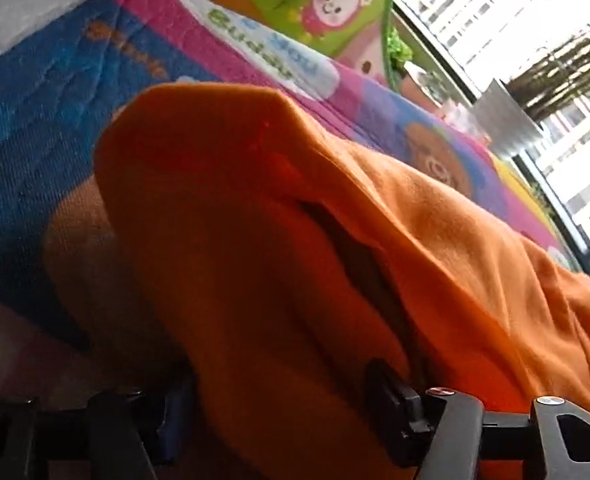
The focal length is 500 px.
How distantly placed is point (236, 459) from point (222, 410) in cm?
2.6

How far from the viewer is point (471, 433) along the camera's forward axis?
8.3cm

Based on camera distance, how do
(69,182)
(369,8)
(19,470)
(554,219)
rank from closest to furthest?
(19,470)
(69,182)
(369,8)
(554,219)

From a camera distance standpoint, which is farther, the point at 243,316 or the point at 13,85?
the point at 13,85

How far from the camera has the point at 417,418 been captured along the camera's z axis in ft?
0.338

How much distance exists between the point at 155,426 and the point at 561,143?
2.392 metres

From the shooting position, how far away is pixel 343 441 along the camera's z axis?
5.14 inches

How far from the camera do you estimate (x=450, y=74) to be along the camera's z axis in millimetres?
2383

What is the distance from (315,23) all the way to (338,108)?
13.12 inches

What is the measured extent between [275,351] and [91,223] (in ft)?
0.285

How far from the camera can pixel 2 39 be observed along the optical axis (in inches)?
7.67

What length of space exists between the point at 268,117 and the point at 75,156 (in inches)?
3.98

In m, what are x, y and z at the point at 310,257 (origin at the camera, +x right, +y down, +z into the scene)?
(0.004, 0.005, 0.136)

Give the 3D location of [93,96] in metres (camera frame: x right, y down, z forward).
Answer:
(-0.094, -0.068, 0.215)

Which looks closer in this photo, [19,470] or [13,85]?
[19,470]

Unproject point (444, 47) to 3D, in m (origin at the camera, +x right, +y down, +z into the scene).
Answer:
(0.829, -1.070, 2.552)

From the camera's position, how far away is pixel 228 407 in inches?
5.19

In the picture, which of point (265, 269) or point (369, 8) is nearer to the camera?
point (265, 269)

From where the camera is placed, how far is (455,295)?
134 mm

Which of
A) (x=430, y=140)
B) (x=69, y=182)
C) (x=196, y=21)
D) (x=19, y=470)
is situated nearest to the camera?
(x=19, y=470)

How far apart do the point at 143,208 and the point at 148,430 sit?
0.068m

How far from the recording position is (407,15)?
2617mm

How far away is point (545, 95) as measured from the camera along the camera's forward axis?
173.2 cm
